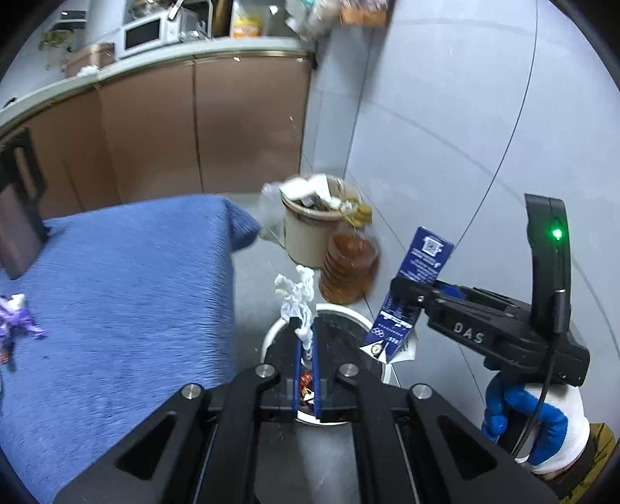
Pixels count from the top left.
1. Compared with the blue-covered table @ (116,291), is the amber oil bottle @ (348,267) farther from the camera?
yep
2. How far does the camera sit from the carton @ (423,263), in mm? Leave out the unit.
181
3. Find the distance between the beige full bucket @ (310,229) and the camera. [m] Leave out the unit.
0.752
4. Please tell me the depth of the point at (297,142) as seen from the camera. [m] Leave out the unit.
0.948
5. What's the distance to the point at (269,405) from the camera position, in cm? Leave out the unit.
6.4
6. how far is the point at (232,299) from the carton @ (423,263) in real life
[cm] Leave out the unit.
23.5
